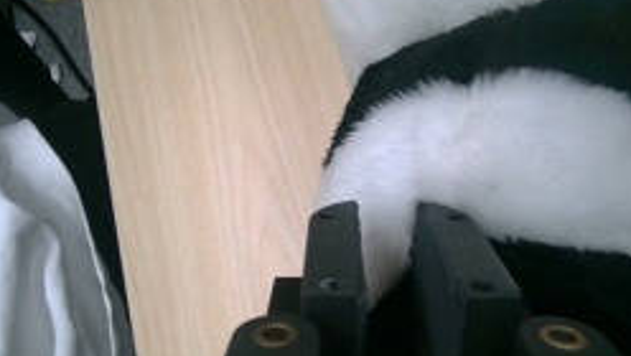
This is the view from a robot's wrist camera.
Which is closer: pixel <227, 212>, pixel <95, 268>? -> Pixel <227, 212>.
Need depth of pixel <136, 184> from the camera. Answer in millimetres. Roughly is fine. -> 257 millimeters.
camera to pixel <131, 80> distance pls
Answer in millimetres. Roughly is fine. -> 275 millimeters.
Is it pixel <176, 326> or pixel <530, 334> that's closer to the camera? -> Pixel <530, 334>.
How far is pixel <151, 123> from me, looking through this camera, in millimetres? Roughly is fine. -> 265 millimeters.
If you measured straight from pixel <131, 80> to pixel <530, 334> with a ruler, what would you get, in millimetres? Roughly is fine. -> 248 millimeters.
